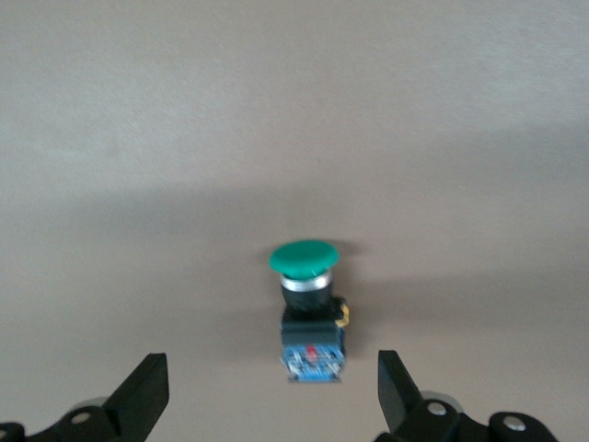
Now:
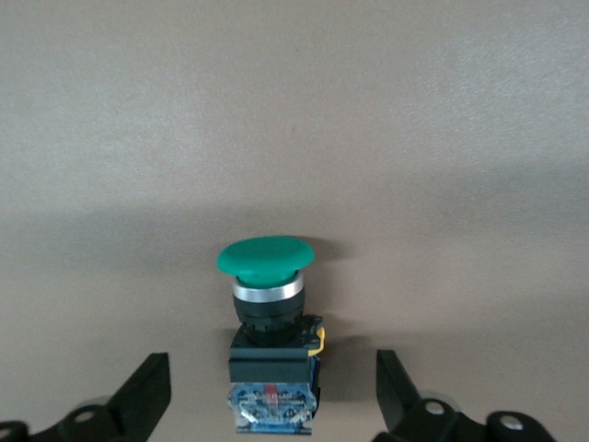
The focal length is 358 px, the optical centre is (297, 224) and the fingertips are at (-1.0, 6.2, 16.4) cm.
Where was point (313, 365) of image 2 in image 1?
[340, 333]
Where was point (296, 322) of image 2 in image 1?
[327, 303]
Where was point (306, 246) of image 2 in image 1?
[332, 248]
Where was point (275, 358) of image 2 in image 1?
[313, 329]
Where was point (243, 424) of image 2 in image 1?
[292, 376]
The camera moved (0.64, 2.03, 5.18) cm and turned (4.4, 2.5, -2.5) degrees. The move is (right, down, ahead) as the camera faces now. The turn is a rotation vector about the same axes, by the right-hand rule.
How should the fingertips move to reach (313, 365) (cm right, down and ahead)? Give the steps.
In image 1: (340, 333)
Lens distortion: small
With the camera's turn undone = (340, 333) rotated by (-4.4, -2.5, 2.5) degrees = (320, 365)
Parallax in x = 320 - 313 = 7 px, too small to triangulate
Depth ≈ 15.0 cm
Right of the camera = (x - centre x) · depth / focal length = (313 - 297) · 15.0 / 358 = 0.7 cm
Down from the camera = (y - centre y) · depth / focal length = (365 - 224) · 15.0 / 358 = 5.9 cm
From the fingertips = (right, down, depth) - fingertips = (0.7, 5.9, 15.0) - (-1.0, 6.2, 16.4) = (1.7, -0.3, -1.4) cm
Between the fingers? yes
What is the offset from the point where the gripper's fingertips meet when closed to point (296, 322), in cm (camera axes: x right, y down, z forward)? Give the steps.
In image 1: (327, 303)
Lens distortion: small
With the camera's turn undone = (327, 303) rotated by (-4.4, -2.5, 2.5) degrees = (308, 333)
Parallax in x = 308 - 296 = 12 px
Pixels from centre = 308 - 297 = 11 px
Depth = (focal length · move right - pixels from centre · move ahead) / parallax = (358 · 0.64 - 11 · 5.18) / 12 = (229.12 - 56.98) / 12 = 172.14 / 12 = 14.3 cm
Right of the camera = (x - centre x) · depth / focal length = (296 - 297) · 14.3 / 358 = 0.0 cm
Down from the camera = (y - centre y) · depth / focal length = (322 - 224) · 14.3 / 358 = 3.9 cm
From the fingertips = (right, down, depth) - fingertips = (0.0, 3.9, 14.3) - (-1.0, 6.2, 16.4) = (1.0, -2.3, -2.1) cm
Between the fingers? no
